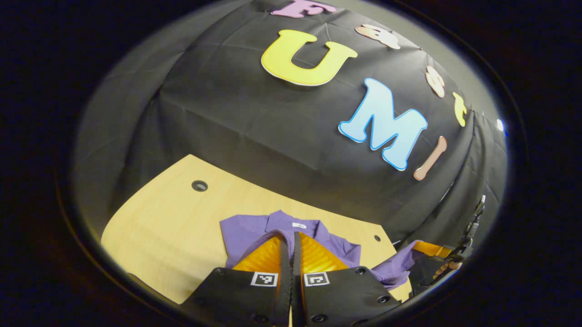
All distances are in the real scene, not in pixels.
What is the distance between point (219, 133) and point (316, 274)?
616 mm

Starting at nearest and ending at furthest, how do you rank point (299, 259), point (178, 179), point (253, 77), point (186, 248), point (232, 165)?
point (299, 259), point (186, 248), point (178, 179), point (253, 77), point (232, 165)

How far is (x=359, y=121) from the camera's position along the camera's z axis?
0.505 meters

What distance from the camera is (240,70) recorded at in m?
0.444

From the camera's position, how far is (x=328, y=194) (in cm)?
65.8

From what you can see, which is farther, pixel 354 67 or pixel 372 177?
pixel 372 177

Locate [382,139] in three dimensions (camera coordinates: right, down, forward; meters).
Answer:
(0.386, -0.131, 0.522)

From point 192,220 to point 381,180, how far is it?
78.7 cm

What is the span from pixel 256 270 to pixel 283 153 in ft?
1.684

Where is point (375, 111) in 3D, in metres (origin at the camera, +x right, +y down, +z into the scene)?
(0.343, -0.255, 0.483)

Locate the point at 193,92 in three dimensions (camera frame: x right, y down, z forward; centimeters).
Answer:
(-44.6, -38.3, 47.0)

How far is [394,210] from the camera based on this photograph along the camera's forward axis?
28.36 inches

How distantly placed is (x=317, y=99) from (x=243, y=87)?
293 mm

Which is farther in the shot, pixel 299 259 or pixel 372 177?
pixel 372 177

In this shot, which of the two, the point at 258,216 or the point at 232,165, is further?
the point at 232,165

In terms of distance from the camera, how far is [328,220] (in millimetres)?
626

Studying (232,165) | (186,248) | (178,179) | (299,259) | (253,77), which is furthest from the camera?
(232,165)

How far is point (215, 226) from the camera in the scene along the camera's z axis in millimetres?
336

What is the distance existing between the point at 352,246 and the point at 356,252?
60 mm

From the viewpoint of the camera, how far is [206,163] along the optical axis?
0.565m

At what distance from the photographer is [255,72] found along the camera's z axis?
0.451 metres

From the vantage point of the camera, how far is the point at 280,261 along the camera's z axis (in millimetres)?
86

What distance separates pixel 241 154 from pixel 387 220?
100.6 cm
